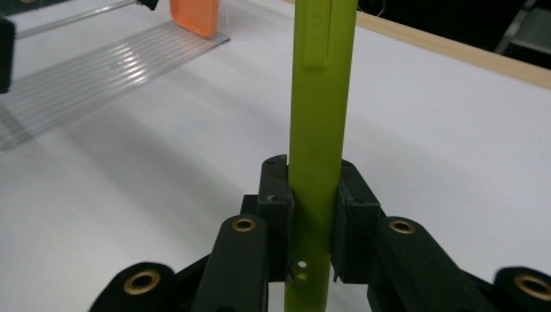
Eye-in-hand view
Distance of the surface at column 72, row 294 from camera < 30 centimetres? Yes.
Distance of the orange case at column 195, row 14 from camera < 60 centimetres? Yes.
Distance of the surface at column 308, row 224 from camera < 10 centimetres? Yes.
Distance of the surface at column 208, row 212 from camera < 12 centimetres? No.
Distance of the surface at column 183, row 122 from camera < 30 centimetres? Yes.
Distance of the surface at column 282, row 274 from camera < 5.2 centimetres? No.
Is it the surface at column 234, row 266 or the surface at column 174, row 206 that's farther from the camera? surface at column 174, row 206
